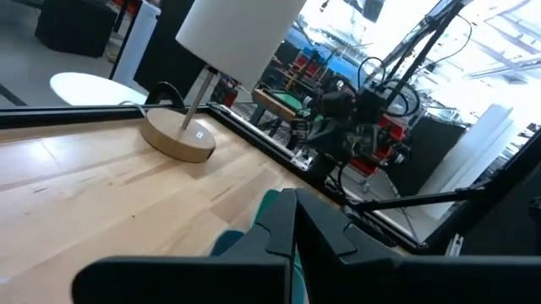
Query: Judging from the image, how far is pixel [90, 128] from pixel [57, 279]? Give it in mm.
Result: 265 mm
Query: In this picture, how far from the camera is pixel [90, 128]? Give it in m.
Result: 0.417 m
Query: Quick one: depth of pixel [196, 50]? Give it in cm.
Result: 41.2 cm
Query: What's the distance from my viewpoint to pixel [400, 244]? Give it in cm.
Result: 71.1 cm
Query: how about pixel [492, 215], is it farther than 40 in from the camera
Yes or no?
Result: No
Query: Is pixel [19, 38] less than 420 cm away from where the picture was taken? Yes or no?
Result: Yes
